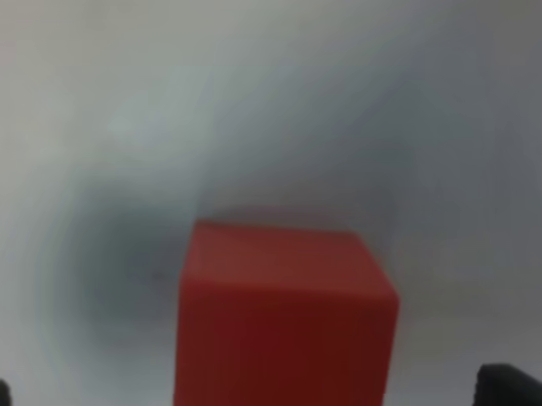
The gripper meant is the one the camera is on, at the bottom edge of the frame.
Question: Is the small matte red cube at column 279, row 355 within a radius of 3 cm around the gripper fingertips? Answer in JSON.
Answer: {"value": true}

